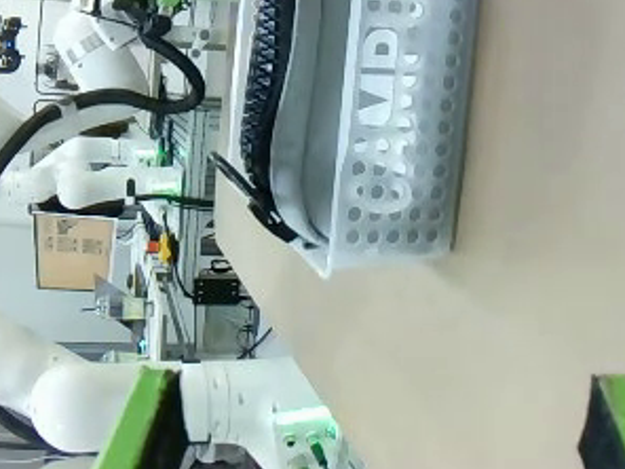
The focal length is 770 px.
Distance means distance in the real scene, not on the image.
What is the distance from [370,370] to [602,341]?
31.9 cm

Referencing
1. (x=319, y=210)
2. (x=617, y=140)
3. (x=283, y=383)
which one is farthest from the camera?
(x=283, y=383)

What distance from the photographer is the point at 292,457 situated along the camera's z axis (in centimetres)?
92.5

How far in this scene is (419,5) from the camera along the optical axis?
1.244 ft

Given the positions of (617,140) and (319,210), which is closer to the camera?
(617,140)

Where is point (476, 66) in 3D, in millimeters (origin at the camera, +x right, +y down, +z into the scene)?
(91, -92, 412)

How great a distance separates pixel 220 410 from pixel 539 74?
0.643 metres

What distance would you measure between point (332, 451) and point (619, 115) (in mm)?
707

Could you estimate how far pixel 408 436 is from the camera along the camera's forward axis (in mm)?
538

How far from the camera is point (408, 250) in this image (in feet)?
1.357

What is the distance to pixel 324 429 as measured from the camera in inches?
36.15

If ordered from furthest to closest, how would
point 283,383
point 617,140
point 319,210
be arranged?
1. point 283,383
2. point 319,210
3. point 617,140

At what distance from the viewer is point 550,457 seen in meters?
0.366

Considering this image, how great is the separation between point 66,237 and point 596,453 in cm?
363.6

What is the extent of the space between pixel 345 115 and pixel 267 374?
0.607 meters

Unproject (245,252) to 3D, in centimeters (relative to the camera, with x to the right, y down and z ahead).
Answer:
(-7.8, 2.2, 90.5)

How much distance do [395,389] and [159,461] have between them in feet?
1.544

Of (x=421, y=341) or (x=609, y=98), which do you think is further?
(x=421, y=341)

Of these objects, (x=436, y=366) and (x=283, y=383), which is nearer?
(x=436, y=366)

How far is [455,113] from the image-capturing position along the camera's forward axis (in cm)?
40.5

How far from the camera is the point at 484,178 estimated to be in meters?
0.431

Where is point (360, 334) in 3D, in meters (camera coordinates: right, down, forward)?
(0.038, 0.082, 0.622)

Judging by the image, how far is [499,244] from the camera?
414 millimetres
